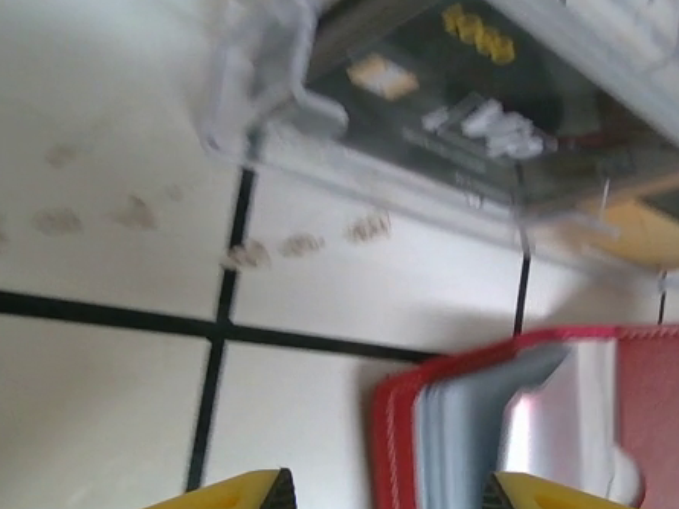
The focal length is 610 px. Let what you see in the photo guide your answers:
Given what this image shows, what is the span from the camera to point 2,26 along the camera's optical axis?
101mm

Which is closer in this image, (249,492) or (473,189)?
(249,492)

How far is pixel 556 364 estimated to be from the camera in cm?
17.6

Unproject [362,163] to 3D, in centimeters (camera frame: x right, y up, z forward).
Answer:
(0.6, 2.2, 14.6)

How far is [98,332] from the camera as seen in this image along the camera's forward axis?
11.0 centimetres

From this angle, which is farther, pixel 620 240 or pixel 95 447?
pixel 620 240

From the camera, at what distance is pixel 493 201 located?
0.555ft

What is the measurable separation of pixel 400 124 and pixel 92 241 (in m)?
0.06

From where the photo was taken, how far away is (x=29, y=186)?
103 mm

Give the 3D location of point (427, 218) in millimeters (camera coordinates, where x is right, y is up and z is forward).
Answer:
(24, 9, 160)

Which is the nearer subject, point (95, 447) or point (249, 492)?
point (249, 492)

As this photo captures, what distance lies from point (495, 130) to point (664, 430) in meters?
0.14

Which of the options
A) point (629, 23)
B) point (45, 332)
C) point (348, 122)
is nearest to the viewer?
point (45, 332)

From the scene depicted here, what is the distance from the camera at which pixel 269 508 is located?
0.255ft

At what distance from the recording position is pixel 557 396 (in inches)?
6.97

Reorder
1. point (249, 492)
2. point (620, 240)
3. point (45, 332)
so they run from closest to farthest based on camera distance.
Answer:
1. point (249, 492)
2. point (45, 332)
3. point (620, 240)

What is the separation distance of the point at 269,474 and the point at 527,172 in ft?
0.32

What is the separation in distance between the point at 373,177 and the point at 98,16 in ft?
0.22

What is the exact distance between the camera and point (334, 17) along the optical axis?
105mm

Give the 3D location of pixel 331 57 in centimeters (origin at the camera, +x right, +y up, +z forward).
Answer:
(-0.1, 3.4, 10.7)

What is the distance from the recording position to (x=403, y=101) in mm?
119

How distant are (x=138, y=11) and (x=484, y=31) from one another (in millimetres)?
63

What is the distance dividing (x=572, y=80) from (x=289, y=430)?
0.09m
